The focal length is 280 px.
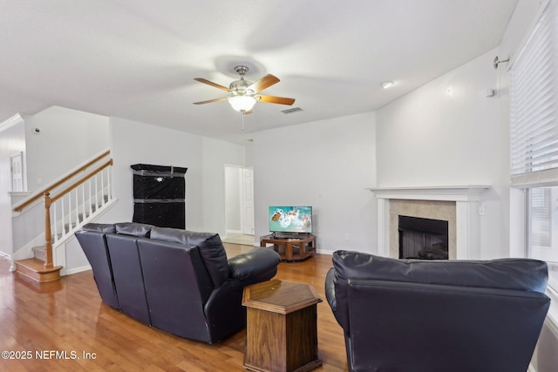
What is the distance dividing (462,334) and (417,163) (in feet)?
10.1

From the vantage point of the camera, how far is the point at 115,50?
2.66 meters

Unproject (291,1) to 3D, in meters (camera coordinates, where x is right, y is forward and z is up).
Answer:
(0.09, 2.02, 1.35)

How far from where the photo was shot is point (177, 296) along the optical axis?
7.09 feet

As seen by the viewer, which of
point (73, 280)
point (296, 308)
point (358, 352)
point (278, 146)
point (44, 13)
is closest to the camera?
point (358, 352)

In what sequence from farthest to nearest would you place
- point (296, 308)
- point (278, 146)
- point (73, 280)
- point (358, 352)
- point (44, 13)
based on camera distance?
1. point (278, 146)
2. point (73, 280)
3. point (44, 13)
4. point (296, 308)
5. point (358, 352)

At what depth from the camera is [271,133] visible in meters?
6.12

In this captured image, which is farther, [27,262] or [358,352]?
[27,262]

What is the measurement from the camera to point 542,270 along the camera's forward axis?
3.76 ft

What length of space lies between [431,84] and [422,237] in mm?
2054

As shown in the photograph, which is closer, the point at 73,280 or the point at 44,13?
the point at 44,13

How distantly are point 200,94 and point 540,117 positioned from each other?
3587 mm

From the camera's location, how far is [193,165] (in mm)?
6422

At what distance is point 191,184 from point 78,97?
9.35 ft

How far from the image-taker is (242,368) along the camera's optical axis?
1927 millimetres

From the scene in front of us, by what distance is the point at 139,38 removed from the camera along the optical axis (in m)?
2.47

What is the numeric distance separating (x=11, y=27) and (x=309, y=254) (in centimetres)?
462

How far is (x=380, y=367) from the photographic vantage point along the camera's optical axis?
1.30m

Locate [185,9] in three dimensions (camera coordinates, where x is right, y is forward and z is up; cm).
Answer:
(-71, 209, 134)

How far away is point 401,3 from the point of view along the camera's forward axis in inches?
81.2

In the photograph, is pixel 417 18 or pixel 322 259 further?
pixel 322 259

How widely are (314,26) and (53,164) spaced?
5762 millimetres

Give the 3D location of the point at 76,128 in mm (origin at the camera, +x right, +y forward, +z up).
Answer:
(-4306, 5855, 1222)
